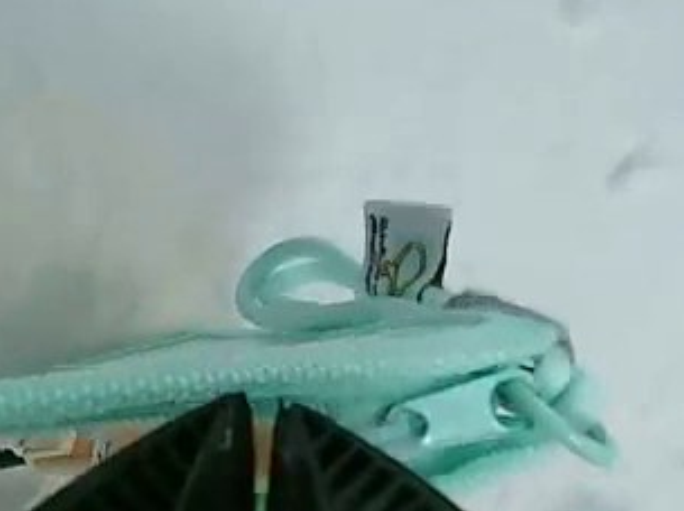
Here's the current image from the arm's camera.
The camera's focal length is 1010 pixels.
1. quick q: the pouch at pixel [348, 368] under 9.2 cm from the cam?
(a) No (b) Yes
a
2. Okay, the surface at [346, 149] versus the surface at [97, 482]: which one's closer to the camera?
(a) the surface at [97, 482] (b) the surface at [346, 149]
a
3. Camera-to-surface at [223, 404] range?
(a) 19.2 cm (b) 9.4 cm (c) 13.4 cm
c
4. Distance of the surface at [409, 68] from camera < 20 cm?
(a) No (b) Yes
a
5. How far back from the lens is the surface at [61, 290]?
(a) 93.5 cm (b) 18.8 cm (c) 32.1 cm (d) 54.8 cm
c
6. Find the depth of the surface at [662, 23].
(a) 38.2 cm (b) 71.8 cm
a
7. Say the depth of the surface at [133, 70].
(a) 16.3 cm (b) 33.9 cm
b
